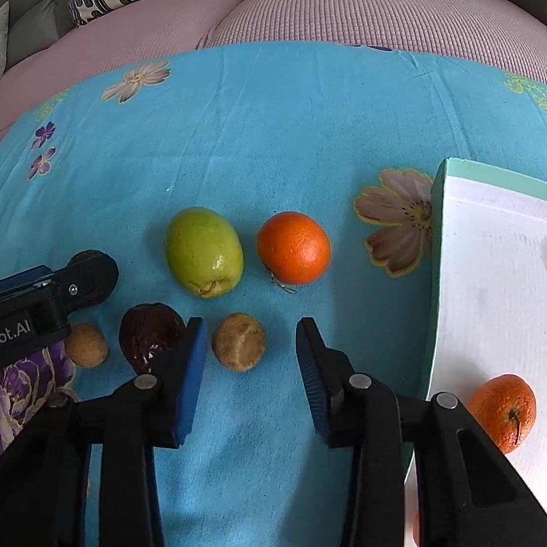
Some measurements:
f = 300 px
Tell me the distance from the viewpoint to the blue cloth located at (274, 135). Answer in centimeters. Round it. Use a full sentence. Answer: The depth of the blue cloth located at (274, 135) is 20 centimeters.
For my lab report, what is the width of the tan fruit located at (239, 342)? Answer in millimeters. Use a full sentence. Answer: The real width of the tan fruit located at (239, 342) is roughly 24 millimeters.
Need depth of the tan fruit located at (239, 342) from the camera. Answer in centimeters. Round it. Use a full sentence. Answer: Seen from the camera, the tan fruit located at (239, 342) lies at a depth of 12 centimeters.
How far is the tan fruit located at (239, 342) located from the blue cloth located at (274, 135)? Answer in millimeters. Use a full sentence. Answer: distance from the tan fruit located at (239, 342) to the blue cloth located at (274, 135) is roughly 144 millimeters
